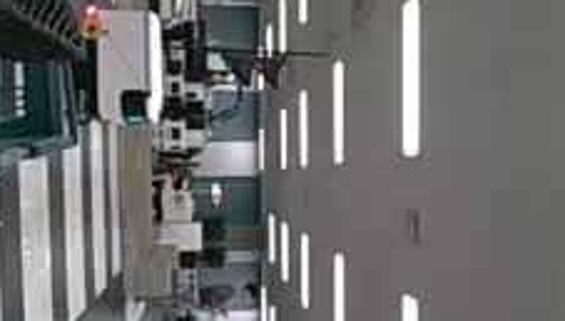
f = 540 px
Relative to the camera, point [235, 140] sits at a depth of 11.38 metres.
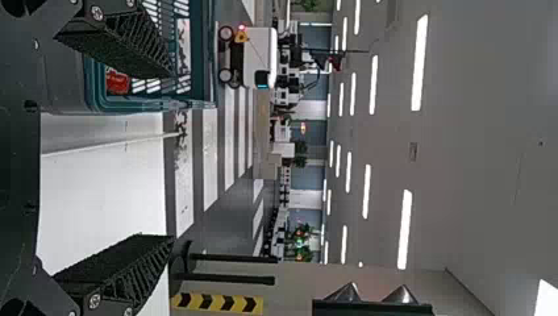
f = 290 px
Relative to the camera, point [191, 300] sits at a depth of 2.44 metres.
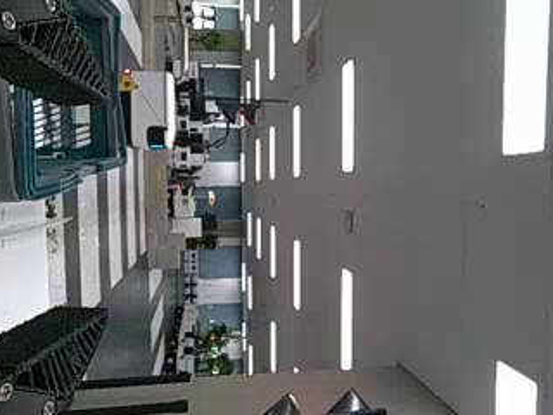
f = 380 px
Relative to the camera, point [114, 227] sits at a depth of 4.06 metres.
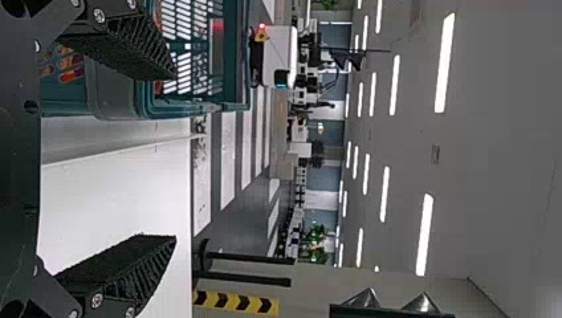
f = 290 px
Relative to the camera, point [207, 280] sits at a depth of 2.61 metres.
